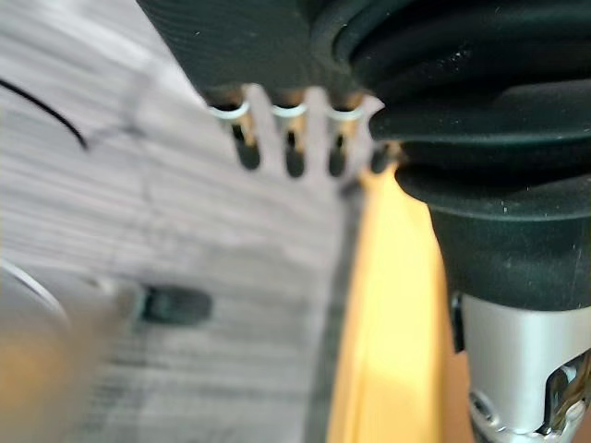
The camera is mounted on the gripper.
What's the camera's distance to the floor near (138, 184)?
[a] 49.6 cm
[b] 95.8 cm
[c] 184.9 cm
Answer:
a
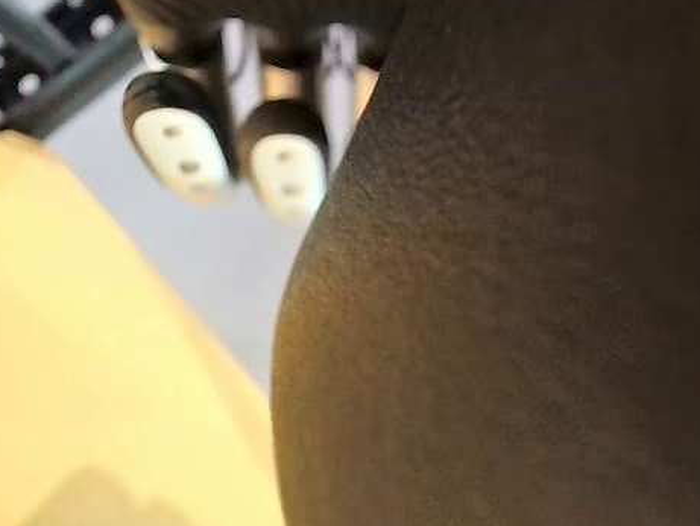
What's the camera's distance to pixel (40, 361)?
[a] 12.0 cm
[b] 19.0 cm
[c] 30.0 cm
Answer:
a
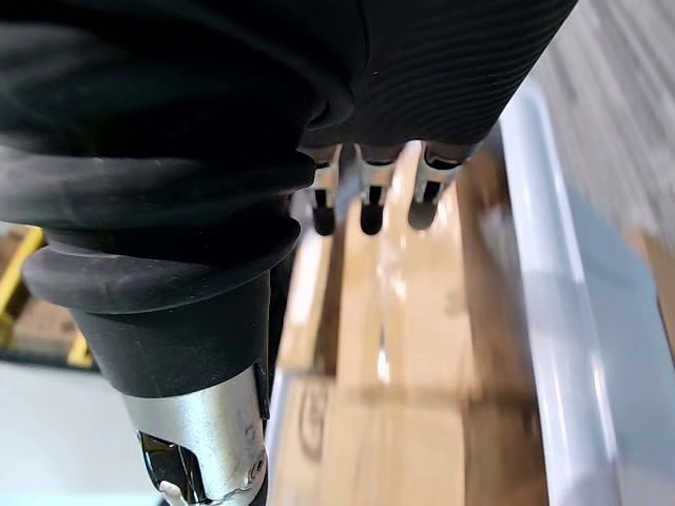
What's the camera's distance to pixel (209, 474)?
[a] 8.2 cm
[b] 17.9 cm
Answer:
a
